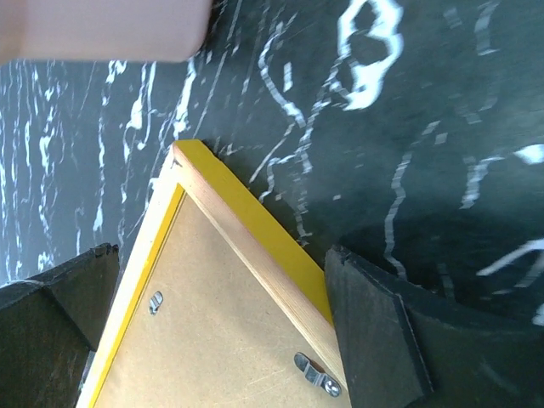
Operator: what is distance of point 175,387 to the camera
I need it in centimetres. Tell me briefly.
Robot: Relative to the camera, point 175,387 sits at a depth of 24.8 cm.
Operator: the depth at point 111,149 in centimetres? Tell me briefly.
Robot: Seen from the camera, point 111,149 lies at a depth of 26.3 cm.
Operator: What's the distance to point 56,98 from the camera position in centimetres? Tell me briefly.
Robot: The distance between the lens and point 56,98 is 31.7 cm.
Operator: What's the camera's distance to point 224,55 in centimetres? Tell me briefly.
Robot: The depth of point 224,55 is 17.8 cm.
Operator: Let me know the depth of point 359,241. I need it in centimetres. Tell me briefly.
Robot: The estimated depth of point 359,241 from the camera is 14.7 cm.
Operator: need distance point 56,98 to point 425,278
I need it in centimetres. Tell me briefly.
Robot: Point 56,98 and point 425,278 sit about 33.3 cm from each other.
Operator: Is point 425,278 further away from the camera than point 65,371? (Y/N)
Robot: Y
